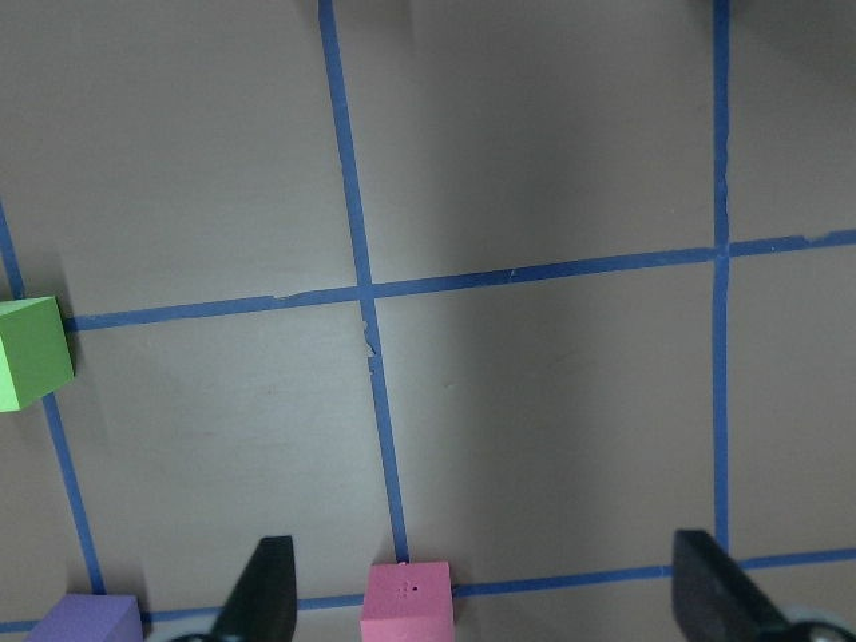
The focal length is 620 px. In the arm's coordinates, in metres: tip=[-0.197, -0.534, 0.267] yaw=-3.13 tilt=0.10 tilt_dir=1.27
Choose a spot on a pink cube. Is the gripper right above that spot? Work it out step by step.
Pink cube: at (408, 595)
Where the gripper would land: (461, 327)
Offset right in the picture ≈ -0.038 m
Offset up in the picture ≈ -0.193 m
Picture right, in the arm's axes = (cos(yaw), sin(yaw)) = (cos(-3.13), sin(-3.13)) = (-1.000, -0.012)
Picture up, in the arm's axes = (-sin(yaw), cos(yaw)) = (0.012, -1.000)
Move = offset right × picture right + offset up × picture up = -0.038 × (-1.000, -0.012) + (-0.193) × (0.012, -1.000) = (0.036, 0.193) m
New position = tip + move = (-0.197, -0.534) + (0.036, 0.193) = (-0.161, -0.341) m
Length of the move = √(0.036² + 0.193²) = 0.196 m
Lined up (within 0.02 m)? 0.196 ≥ 0.02, so no
